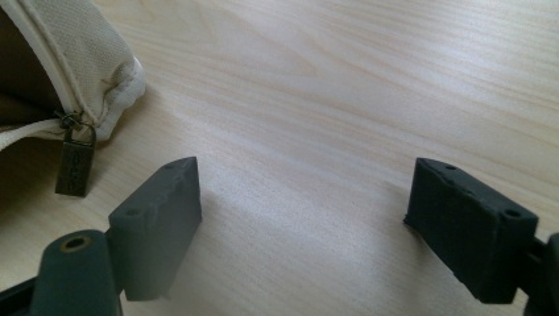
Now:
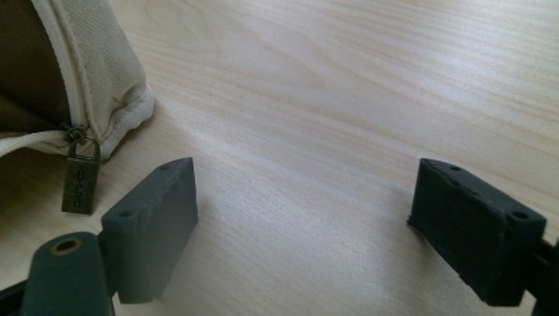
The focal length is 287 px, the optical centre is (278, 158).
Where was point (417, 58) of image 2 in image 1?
[407, 46]
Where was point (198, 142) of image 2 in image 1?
[193, 129]
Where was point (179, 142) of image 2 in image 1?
[176, 130]
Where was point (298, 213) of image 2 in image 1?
[291, 196]
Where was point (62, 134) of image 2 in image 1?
[58, 122]
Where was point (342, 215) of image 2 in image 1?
[333, 197]
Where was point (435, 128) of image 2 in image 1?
[424, 113]
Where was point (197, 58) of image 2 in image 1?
[191, 48]
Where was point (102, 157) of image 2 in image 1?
[99, 140]
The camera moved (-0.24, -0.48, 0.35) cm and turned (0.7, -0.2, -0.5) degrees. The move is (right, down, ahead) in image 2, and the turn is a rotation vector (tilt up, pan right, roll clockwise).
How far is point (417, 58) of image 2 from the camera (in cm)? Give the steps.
In image 1: (407, 46)
Lens distortion: small
Without the rotation = (407, 46) rotated by (-0.7, 0.2, 0.5) degrees = (409, 51)
Disparity in x = 409 − 417 = -8 px, too small to triangulate
Depth ≈ 14.4 cm
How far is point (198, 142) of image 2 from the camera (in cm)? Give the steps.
In image 1: (193, 129)
Lens distortion: small
Without the rotation = (193, 129) rotated by (-0.7, 0.2, 0.5) degrees = (194, 132)
Disparity in y = 132 − 142 = -10 px
Pixels from centre = 132 − 158 = -26 px
Depth = (focal length × move down − pixels from centre × move ahead) / disparity = (287 × (-0.48) − (-26) × 0.35) / (-10) = (-137.76 − (-9.1)) / (-10) = -128.66 / (-10) = 12.9 cm
